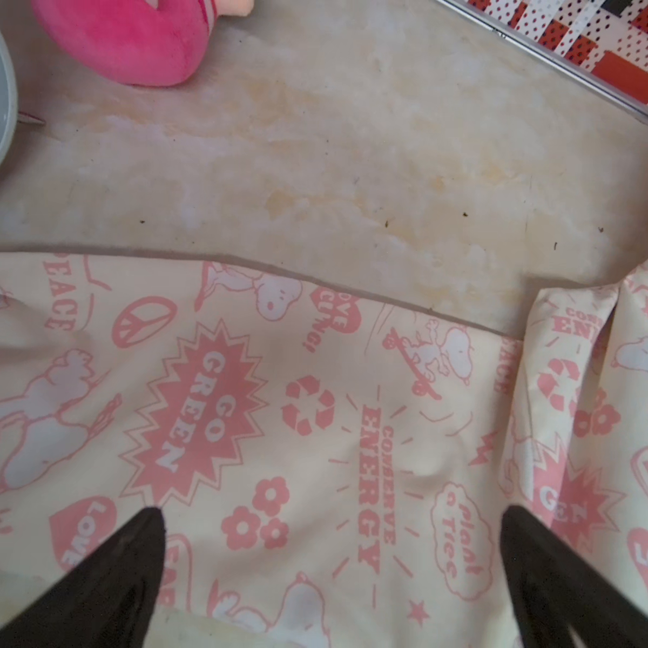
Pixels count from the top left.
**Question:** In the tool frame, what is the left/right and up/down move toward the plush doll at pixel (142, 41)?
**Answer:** Left 9.8 centimetres, up 12.4 centimetres.

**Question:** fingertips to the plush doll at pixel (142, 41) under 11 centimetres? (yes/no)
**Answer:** No.

